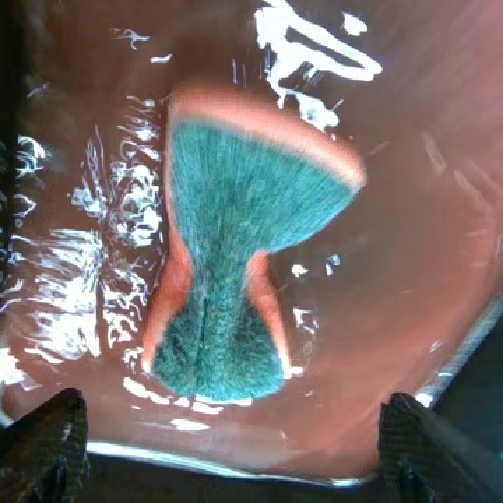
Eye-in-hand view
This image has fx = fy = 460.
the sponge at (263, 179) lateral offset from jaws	0.7 centimeters right
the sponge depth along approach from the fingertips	3.1 centimeters
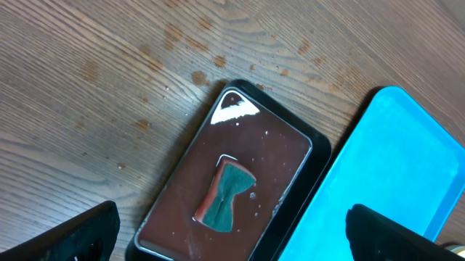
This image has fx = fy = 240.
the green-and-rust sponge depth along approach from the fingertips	18.8 centimeters
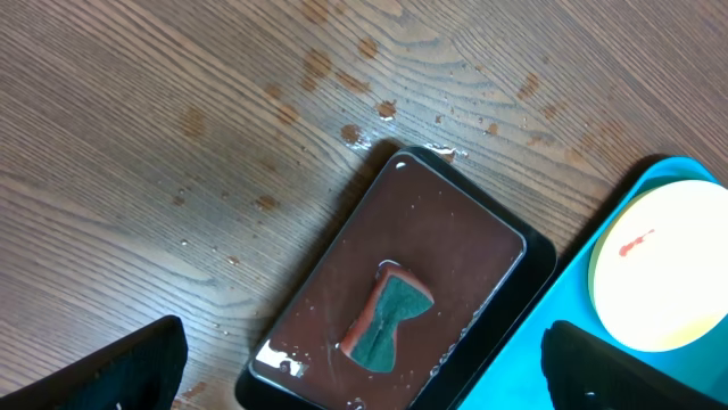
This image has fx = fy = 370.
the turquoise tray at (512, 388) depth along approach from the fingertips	20.3 centimeters
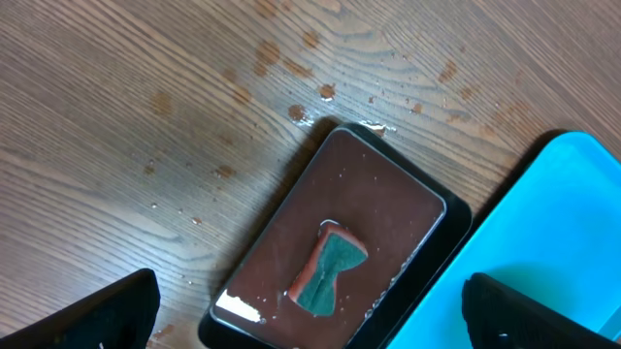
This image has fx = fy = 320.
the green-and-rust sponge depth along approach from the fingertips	19.0 centimeters
